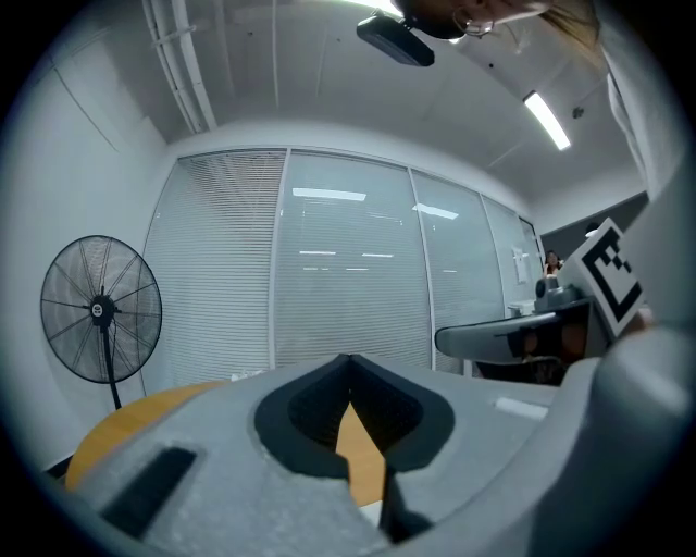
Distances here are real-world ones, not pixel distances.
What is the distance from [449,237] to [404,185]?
0.63 m

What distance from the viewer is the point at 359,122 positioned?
1.38 metres

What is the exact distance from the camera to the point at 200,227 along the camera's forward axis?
858 millimetres

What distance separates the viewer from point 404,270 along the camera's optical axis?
45.27 inches

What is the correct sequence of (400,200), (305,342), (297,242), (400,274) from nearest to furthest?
(305,342) < (297,242) < (400,274) < (400,200)

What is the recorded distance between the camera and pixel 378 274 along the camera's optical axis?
1.10 m

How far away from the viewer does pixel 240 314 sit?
0.84 meters

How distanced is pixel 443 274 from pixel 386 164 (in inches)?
43.33

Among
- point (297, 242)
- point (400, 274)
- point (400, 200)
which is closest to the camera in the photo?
point (297, 242)

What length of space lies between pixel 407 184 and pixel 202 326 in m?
1.89

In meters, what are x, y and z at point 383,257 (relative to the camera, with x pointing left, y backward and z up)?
(-0.244, -1.128, 0.124)

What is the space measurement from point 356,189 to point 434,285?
96.1 centimetres

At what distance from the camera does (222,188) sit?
0.94 metres

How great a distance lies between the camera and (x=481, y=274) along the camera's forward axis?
53.93 inches

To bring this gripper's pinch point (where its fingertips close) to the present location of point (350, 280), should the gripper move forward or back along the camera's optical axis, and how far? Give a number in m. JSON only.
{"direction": "forward", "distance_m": 0.934}

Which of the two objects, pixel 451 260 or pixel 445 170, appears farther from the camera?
pixel 445 170

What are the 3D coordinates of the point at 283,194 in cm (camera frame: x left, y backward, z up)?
(45.5, -103.6, 56.6)

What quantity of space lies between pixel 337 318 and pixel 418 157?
5.943 ft

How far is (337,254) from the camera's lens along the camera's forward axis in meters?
1.05

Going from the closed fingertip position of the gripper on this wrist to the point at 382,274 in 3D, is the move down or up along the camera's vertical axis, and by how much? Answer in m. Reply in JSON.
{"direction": "up", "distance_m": 0.056}

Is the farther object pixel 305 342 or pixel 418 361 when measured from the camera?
pixel 418 361

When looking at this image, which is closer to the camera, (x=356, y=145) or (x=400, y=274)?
(x=400, y=274)

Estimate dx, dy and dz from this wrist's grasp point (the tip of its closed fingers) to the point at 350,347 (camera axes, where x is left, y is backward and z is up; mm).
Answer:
(-6, -854, -396)

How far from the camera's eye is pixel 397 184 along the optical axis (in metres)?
1.30

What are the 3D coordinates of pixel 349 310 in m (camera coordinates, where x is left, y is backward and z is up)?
(-0.007, -1.006, -0.222)

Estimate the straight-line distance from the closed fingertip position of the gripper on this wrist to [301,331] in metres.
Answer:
0.90

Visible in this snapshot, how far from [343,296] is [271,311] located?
43.7 cm
